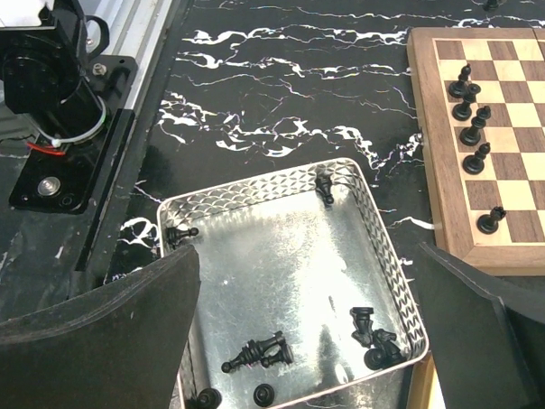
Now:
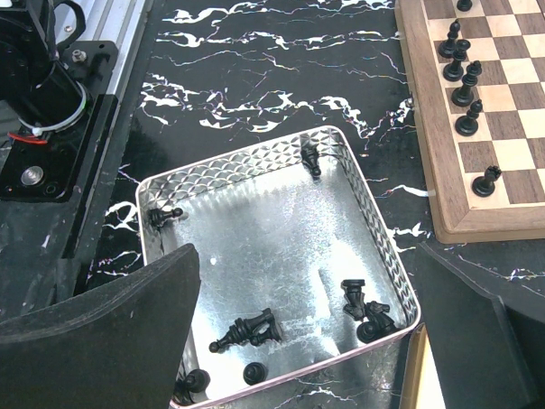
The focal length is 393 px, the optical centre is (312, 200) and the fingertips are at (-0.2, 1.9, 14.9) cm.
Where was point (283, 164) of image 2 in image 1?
[297, 190]
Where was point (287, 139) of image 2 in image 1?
[304, 168]
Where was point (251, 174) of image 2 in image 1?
[266, 198]
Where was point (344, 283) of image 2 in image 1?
[354, 310]
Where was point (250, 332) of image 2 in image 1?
[262, 354]
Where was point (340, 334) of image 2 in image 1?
[348, 360]
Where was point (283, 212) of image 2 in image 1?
[296, 237]
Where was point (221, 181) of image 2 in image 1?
[237, 203]
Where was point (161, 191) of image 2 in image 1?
[178, 211]
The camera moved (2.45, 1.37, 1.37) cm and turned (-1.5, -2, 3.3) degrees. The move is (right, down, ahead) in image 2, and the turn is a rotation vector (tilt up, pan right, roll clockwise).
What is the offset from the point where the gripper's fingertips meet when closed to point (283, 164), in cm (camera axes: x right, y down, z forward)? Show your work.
In image 1: (297, 190)
Lens distortion: small
With the camera's turn undone = (297, 190) rotated by (1.5, 2, -3.3) degrees = (310, 180)
Shift in x = 310 - 283 = 27 px
Pixels from centre = 310 - 312 = -2 px
Depth = (focal length * move right - pixels from centre * move ahead) / shift = (393 * 2.45 - (-2) * 1.37) / 27 = (962.85 - (-2.74)) / 27 = 965.59 / 27 = 35.8 cm
Right of the camera = (x - centre x) * depth / focal length = (283 - 312) * 35.8 / 393 = -2.6 cm
Down from the camera = (y - centre y) * depth / focal length = (164 - 200) * 35.8 / 393 = -3.3 cm
Offset = (right, down, depth) - fingertips = (-2.6, -3.3, 35.8) - (-0.2, 1.9, 14.9) = (-2.4, -5.2, 20.9) cm
Would closing now pinch that exact spot? no
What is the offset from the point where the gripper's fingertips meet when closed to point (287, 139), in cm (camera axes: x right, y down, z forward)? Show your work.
In image 1: (304, 168)
Lens distortion: small
With the camera's turn undone = (304, 168) rotated by (1.5, 2, -3.3) degrees = (316, 158)
Shift in x = 316 - 287 = 29 px
Pixels from centre = 316 - 312 = 4 px
Depth = (focal length * move right - pixels from centre * move ahead) / shift = (393 * 2.45 - 4 * 1.37) / 29 = (962.85 - 5.48) / 29 = 957.37 / 29 = 33.0 cm
Right of the camera = (x - centre x) * depth / focal length = (287 - 312) * 33.0 / 393 = -2.1 cm
Down from the camera = (y - centre y) * depth / focal length = (139 - 200) * 33.0 / 393 = -5.1 cm
Offset = (right, down, depth) - fingertips = (-2.1, -5.1, 33.0) - (-0.2, 1.9, 14.9) = (-1.9, -7.0, 18.1) cm
Would closing now pinch that exact spot? no
